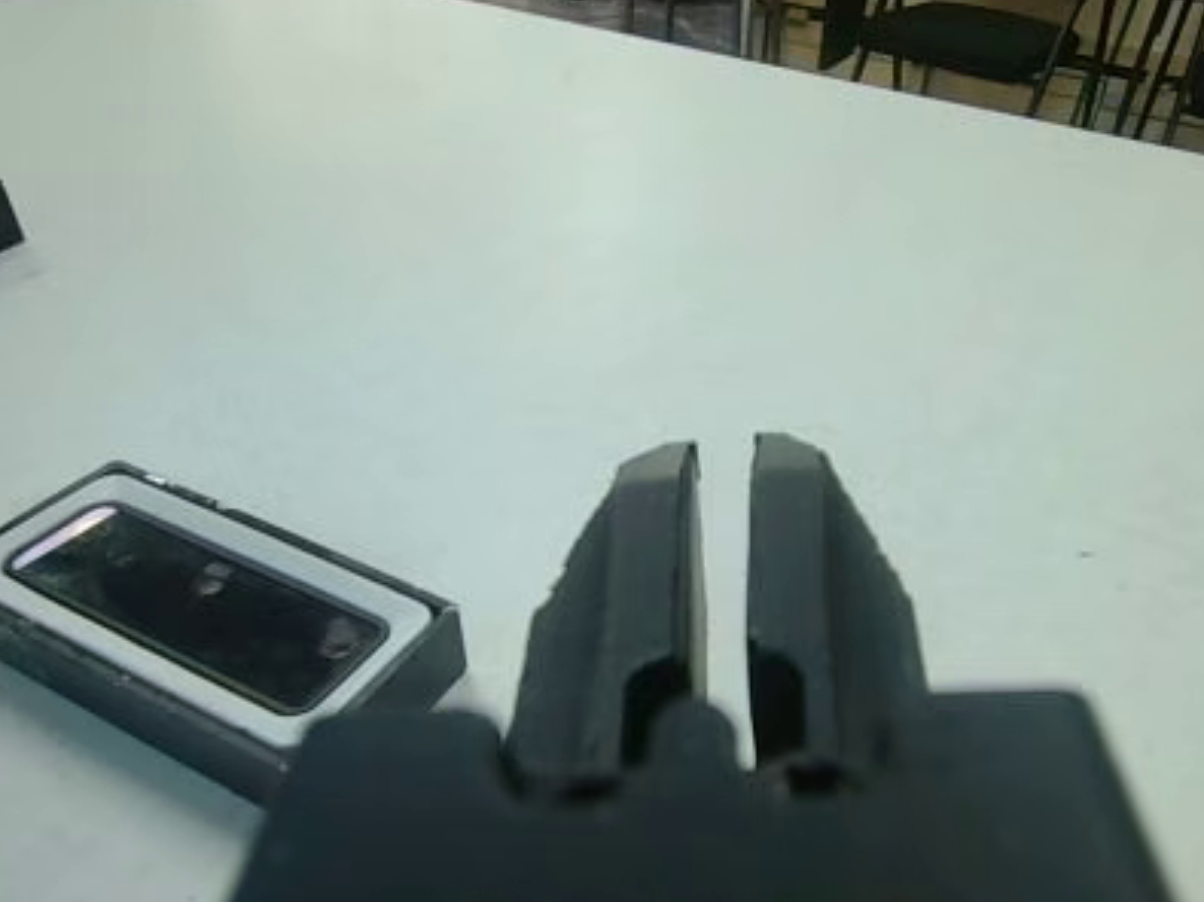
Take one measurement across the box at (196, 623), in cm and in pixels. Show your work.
Actual size ≈ 5.3 cm
Opposite edges: (139, 738), (251, 515)
Size in pixels = √((251 - 139)² + (738 - 515)²) = 250 px
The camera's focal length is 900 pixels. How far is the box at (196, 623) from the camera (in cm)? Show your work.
Depth = focal length × actual size / size in pixels = 900 × 5.3 / 250 = 19.1 cm
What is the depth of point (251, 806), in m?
0.18
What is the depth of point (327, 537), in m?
0.24
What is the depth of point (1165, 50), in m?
2.24
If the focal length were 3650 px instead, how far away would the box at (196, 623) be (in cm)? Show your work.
Depth = focal length × actual size / size in pixels = 3650 × 5.3 / 250 = 77.4 cm
